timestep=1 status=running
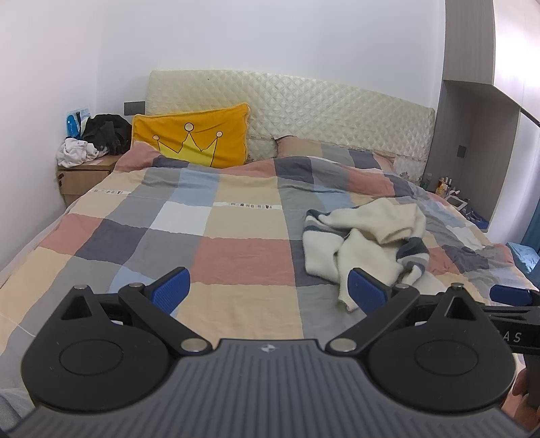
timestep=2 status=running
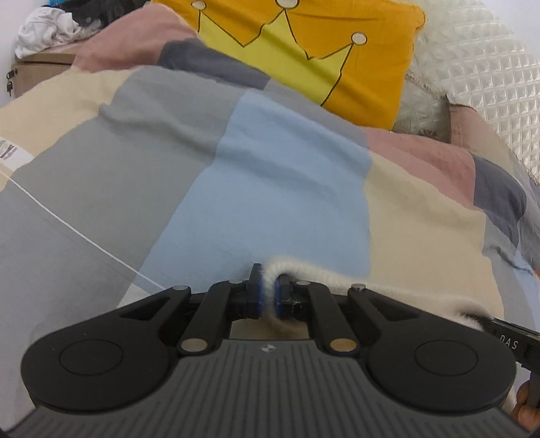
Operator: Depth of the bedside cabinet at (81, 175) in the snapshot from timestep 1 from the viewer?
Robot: about 41.6 in
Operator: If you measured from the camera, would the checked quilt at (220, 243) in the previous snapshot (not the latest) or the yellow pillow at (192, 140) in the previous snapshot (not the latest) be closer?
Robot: the checked quilt
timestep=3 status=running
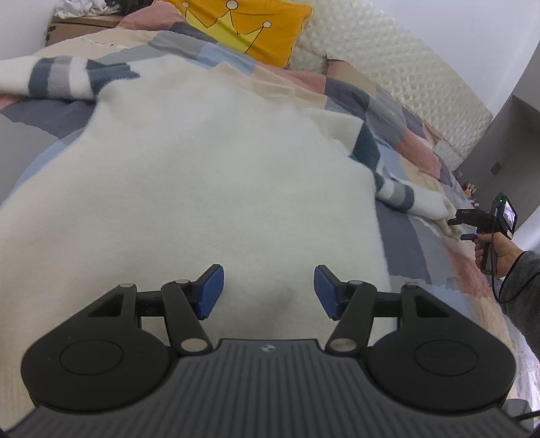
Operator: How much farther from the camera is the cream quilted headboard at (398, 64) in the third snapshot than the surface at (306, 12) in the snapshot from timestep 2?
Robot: 23.5 in
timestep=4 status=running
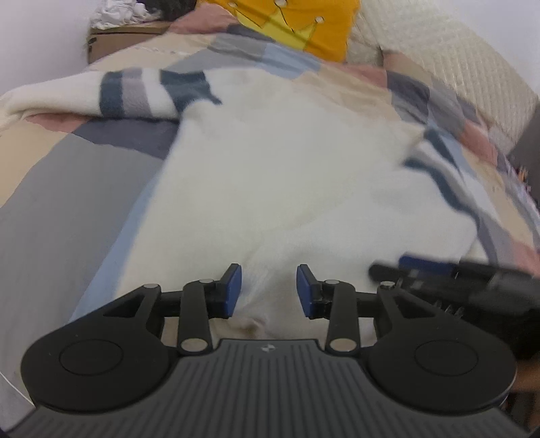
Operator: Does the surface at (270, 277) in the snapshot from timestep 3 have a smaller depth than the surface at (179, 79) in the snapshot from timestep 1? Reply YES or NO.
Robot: YES
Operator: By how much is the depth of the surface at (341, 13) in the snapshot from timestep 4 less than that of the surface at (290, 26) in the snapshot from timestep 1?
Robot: 16.6 in
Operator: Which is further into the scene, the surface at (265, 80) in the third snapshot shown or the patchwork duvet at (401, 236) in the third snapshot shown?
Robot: the surface at (265, 80) in the third snapshot shown
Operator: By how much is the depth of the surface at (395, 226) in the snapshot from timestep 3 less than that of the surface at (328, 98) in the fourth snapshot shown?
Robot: 2.7 in
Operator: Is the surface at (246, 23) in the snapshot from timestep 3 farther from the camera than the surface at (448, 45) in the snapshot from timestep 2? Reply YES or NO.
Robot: YES
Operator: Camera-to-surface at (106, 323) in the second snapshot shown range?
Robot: about 2.5 in
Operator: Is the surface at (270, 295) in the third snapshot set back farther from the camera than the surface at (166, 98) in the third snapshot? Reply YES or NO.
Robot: NO
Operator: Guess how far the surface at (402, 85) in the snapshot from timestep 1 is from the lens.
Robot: about 50.3 in
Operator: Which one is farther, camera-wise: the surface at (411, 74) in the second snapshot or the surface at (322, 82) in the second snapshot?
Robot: the surface at (411, 74) in the second snapshot
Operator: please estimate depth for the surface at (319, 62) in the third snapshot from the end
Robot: about 12.4 in
